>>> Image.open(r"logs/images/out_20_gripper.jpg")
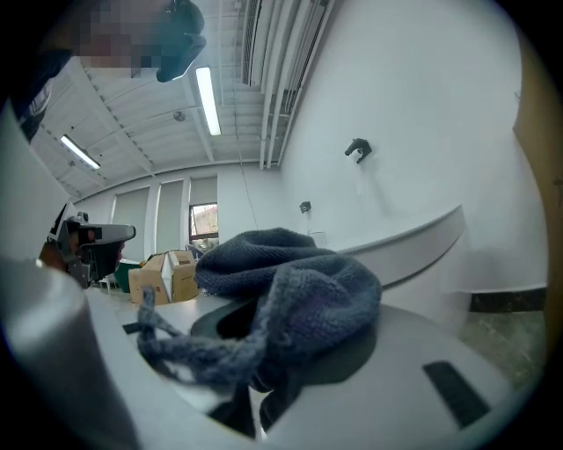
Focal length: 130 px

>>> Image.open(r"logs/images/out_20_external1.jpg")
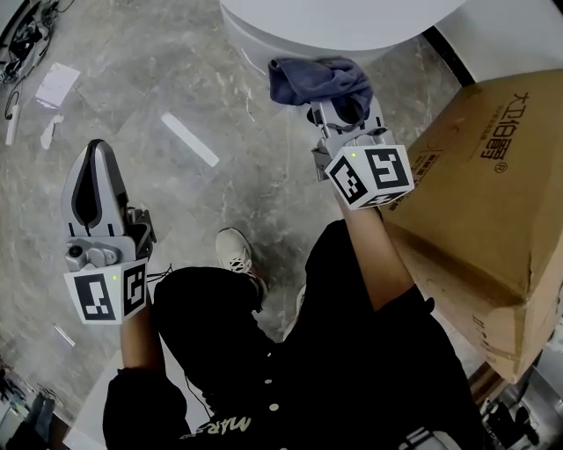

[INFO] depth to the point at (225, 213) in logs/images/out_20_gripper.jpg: 2.70 m
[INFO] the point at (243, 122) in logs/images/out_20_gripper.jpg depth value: 2.08 m
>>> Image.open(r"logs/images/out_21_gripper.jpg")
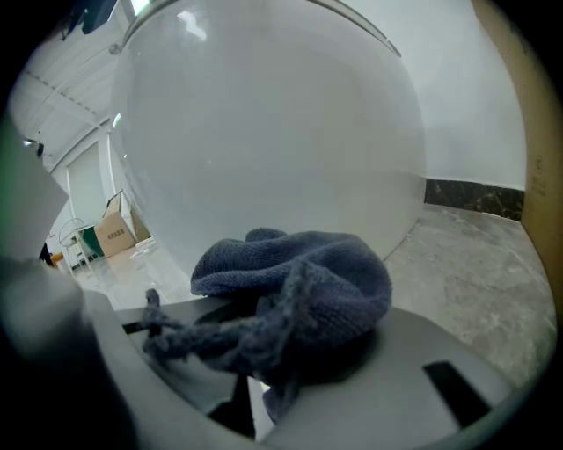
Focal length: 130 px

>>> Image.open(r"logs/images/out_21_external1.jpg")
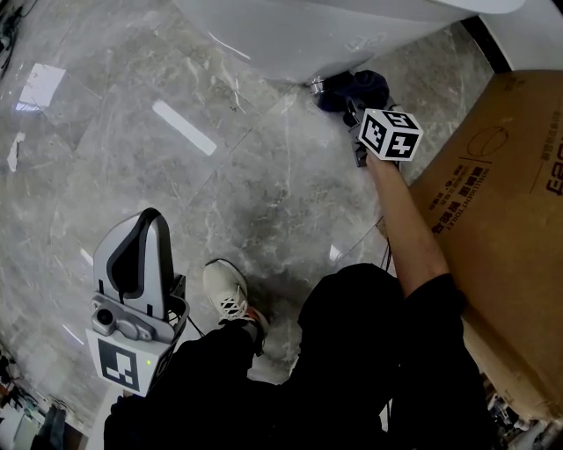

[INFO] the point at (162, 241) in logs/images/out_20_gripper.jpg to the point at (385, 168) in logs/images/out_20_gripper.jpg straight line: 3.80 m
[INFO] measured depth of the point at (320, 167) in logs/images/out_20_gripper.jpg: 1.45 m
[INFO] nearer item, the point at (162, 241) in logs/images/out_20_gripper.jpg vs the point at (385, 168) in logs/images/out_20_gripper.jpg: the point at (385, 168) in logs/images/out_20_gripper.jpg
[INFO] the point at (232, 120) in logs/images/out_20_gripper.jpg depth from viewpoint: 1.98 m
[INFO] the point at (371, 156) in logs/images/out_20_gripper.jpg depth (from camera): 0.77 m
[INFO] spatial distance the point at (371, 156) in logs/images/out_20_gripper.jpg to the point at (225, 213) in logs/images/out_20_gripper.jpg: 2.69 m
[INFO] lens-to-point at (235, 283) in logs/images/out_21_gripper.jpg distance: 0.08 m
